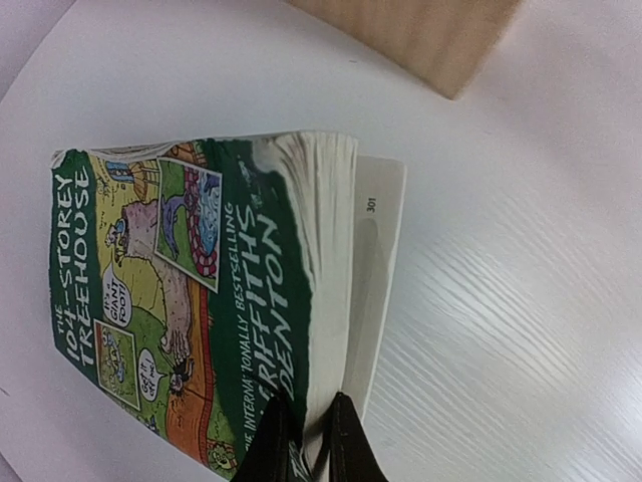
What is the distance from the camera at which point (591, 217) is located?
16.9 centimetres

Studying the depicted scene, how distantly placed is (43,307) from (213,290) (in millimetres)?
200

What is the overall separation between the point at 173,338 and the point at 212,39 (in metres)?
0.190

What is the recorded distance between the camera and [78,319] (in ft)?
0.474

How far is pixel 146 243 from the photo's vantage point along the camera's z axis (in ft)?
0.393

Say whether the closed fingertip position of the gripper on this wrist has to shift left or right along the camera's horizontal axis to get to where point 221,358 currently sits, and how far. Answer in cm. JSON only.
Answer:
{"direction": "left", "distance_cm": 2.9}

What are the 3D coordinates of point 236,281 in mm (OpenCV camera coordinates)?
(-22, 14, 98)

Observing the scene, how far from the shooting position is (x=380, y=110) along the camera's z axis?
18.5cm

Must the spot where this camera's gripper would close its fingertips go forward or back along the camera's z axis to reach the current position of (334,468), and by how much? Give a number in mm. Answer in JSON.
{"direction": "back", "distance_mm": 31}

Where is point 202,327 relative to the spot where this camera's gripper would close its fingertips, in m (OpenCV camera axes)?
(-0.037, -0.022, 0.015)

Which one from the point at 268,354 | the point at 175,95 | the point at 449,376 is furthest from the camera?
the point at 175,95

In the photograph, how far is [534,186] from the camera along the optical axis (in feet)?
0.572

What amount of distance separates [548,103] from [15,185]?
1.334 ft

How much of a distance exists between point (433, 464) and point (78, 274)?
22.8cm

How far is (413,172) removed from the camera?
0.182 m

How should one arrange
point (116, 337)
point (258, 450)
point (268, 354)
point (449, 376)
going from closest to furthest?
1. point (258, 450)
2. point (268, 354)
3. point (116, 337)
4. point (449, 376)

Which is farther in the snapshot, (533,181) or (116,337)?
(533,181)

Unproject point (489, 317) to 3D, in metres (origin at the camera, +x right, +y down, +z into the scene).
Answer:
(0.100, 0.047, 0.173)

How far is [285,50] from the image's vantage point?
0.633 feet

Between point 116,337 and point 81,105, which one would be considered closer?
point 116,337

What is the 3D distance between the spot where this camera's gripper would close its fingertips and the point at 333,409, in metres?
0.014

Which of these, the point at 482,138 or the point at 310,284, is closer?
the point at 310,284

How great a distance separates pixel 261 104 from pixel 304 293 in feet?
0.471

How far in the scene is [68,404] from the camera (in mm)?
194

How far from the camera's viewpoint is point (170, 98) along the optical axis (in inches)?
7.80

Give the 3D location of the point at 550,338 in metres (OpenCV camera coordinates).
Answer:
(0.146, 0.063, 0.168)

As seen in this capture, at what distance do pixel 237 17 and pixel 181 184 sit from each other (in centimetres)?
15.9
